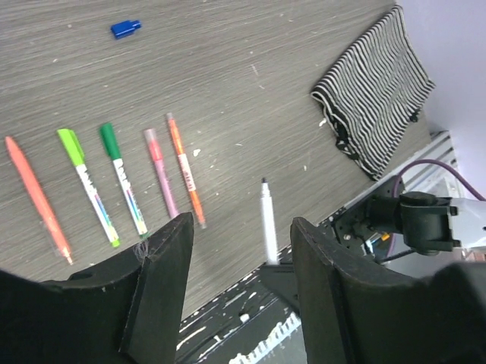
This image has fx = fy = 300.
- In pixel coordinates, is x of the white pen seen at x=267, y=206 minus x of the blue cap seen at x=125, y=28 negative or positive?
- positive
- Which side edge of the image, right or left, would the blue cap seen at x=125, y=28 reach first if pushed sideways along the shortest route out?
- left
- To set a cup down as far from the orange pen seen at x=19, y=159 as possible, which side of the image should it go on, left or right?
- right
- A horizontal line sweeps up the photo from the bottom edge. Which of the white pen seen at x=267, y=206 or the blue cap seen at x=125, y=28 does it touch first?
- the white pen
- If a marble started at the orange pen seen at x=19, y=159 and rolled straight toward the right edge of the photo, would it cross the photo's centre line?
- yes
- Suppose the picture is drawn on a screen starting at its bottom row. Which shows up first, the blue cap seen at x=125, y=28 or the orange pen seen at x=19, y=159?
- the orange pen
